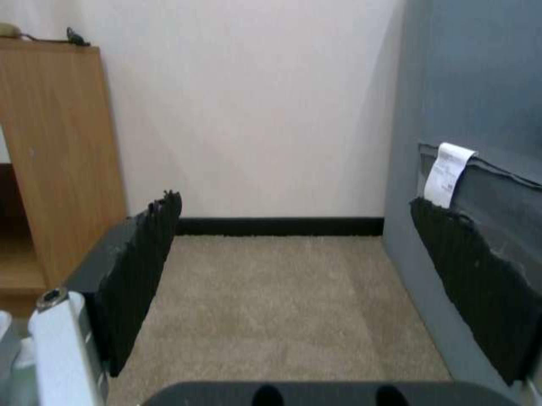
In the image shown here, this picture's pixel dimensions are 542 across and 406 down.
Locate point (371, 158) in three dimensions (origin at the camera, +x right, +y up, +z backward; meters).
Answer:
(0.308, 0.104, -0.838)

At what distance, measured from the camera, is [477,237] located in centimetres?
8.7

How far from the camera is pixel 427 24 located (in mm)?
612

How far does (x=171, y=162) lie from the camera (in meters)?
0.853

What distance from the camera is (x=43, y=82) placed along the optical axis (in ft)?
1.878

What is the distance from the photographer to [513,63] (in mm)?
594

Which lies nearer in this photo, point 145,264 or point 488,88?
point 145,264

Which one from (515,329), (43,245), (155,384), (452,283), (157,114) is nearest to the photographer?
(515,329)

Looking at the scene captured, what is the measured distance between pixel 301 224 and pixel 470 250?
0.805 meters

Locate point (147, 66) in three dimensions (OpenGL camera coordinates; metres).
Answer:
(-0.355, 0.296, -0.783)

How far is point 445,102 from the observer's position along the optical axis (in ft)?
2.024

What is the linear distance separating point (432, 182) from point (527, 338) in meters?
0.476

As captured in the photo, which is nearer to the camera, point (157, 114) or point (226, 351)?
point (226, 351)

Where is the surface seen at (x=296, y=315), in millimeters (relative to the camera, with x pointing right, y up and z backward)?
(59, -192, -626)

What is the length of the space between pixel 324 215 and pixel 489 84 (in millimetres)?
482

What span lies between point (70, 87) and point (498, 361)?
0.820 meters

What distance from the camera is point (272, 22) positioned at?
2.448ft

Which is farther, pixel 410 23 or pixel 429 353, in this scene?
pixel 410 23

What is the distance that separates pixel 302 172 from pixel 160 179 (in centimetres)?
45.2

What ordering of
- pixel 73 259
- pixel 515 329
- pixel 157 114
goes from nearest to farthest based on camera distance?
pixel 515 329
pixel 73 259
pixel 157 114

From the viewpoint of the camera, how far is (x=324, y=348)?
55.4 centimetres

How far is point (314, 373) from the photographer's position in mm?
510

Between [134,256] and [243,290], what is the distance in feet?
2.058
